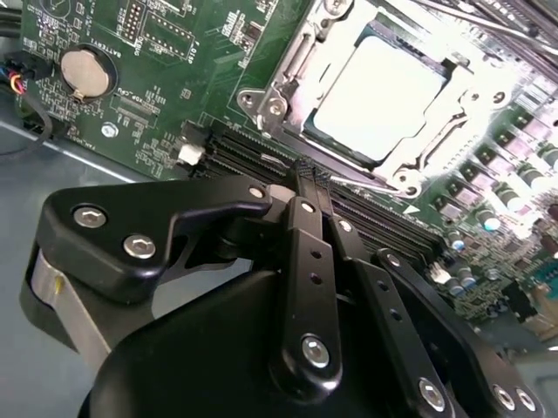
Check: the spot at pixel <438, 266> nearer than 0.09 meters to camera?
No

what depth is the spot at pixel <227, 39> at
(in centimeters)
About 14.1 centimeters.

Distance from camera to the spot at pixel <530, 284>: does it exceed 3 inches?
Yes

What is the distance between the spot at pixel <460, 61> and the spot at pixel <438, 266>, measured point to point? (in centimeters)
roughly 10.5 centimeters

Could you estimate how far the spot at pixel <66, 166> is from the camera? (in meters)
The spot at pixel <66, 166> sits about 0.163 meters away.

